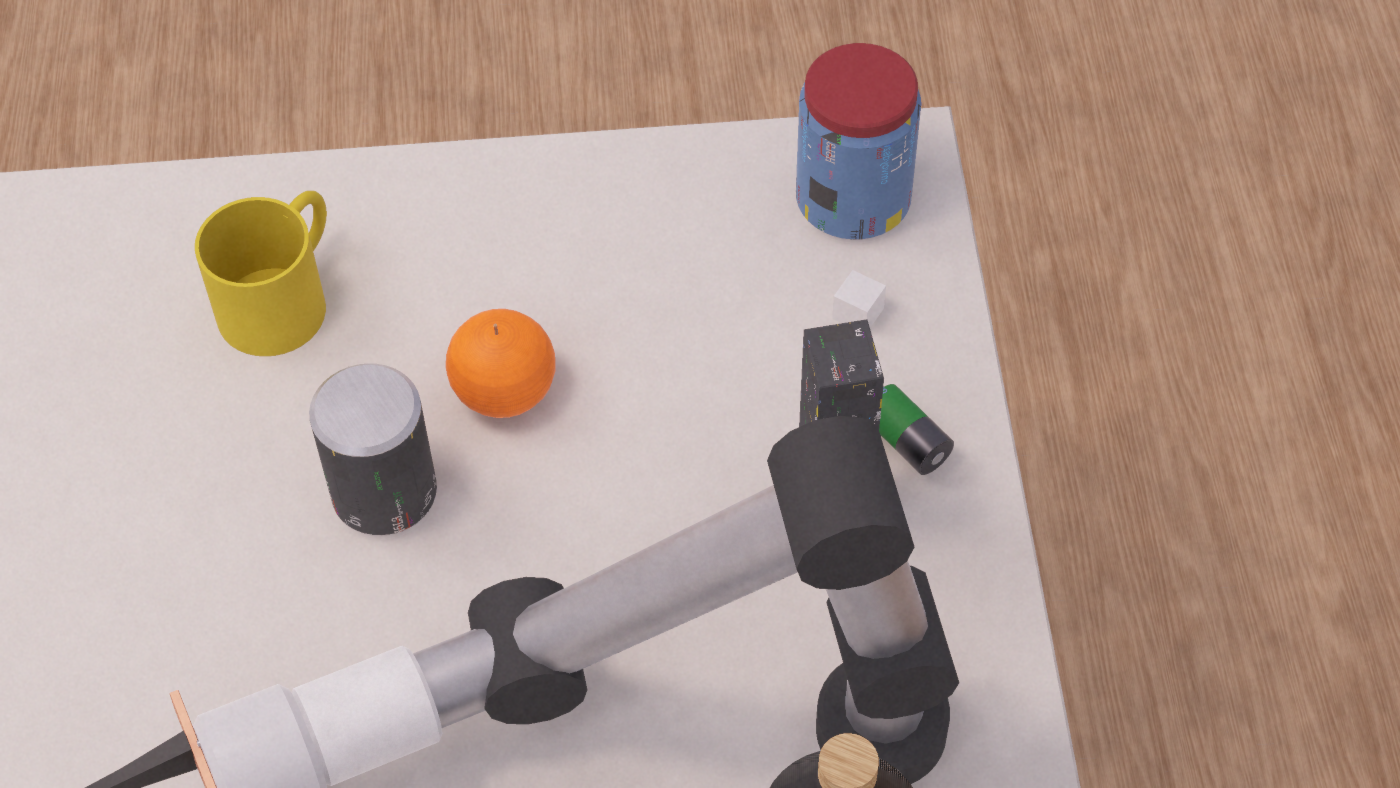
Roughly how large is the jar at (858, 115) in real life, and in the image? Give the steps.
Actual span: about 14.8 cm
Edges: (853, 238), (862, 43)
Span in the image = sqrt((862 - 853)^2 + (238 - 43)^2) = 195 px
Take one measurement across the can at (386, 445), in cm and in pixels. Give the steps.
Actual span: about 7.2 cm
Edges: (321, 462), (427, 436)
Span in the image = sqrt((427 - 321)^2 + (462 - 436)^2) = 109 px
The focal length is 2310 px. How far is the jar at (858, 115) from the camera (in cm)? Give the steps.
Depth = focal length * actual span / span in the image = 2310 * 14.8 / 195 = 175.3 cm
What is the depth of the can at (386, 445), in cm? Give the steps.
Depth = focal length * actual span / span in the image = 2310 * 7.2 / 109 = 152.6 cm
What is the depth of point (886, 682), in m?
1.371
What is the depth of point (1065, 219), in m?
2.710
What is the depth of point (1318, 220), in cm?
270.5
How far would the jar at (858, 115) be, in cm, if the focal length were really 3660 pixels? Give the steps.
Depth = focal length * actual span / span in the image = 3660 * 14.8 / 195 = 277.8 cm
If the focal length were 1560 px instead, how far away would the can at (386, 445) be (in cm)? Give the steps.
Depth = focal length * actual span / span in the image = 1560 * 7.2 / 109 = 103.0 cm
